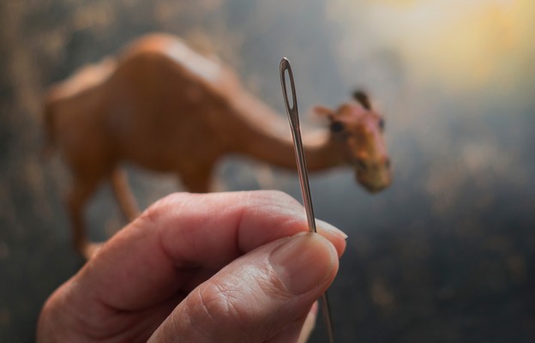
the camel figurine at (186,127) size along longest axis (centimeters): 12.0
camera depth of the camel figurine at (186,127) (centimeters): 30.9
